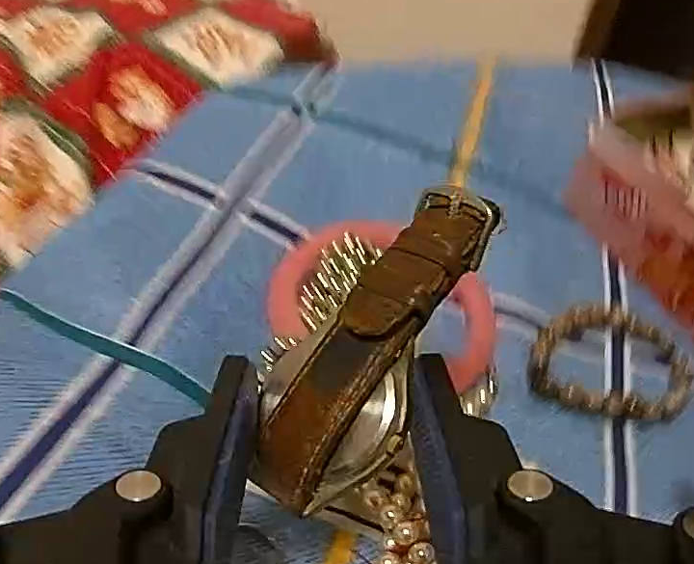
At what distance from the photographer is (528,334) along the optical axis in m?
0.209

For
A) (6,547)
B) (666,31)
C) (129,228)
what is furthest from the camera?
(666,31)

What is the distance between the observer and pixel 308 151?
9.90 inches

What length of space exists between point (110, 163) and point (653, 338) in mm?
250

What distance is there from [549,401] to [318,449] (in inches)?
4.17

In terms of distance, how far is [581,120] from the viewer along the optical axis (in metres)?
0.318

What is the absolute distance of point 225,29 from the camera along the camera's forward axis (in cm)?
37.9

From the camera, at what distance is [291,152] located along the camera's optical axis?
249mm

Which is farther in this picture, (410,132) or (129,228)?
(410,132)

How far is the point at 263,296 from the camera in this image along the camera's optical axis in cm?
19.6

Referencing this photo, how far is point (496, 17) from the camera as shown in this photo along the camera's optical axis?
48.40 inches

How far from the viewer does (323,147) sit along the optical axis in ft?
0.838

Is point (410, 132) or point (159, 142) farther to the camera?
point (410, 132)

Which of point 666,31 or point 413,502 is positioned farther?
point 666,31

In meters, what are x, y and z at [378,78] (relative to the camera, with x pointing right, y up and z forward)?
(0.017, 0.107, 0.302)

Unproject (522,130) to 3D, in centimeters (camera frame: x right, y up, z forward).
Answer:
(9.4, 7.8, 29.7)

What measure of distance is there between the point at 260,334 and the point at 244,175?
3.00 inches

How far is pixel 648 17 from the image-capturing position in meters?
2.509

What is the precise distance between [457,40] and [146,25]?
3.560 ft

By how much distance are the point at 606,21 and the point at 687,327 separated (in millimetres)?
1232

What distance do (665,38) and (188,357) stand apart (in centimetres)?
320.0

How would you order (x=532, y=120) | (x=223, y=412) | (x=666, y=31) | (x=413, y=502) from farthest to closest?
(x=666, y=31)
(x=532, y=120)
(x=413, y=502)
(x=223, y=412)

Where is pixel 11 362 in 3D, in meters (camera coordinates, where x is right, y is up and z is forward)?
(-0.093, -0.024, 0.146)
